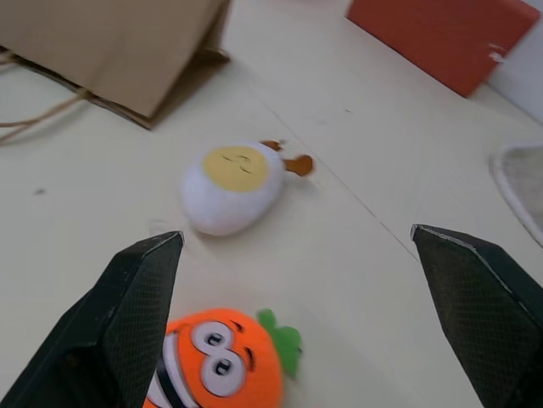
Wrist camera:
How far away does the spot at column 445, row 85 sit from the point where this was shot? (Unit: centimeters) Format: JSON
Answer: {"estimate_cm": 50.5}
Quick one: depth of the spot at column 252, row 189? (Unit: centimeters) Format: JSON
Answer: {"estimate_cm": 23.9}
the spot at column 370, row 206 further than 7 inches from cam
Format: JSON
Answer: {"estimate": true}
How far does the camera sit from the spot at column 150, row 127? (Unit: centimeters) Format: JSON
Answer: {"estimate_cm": 29.6}
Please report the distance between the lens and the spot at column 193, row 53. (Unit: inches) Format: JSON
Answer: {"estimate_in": 11.8}
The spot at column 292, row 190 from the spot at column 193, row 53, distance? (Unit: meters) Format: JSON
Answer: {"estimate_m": 0.152}
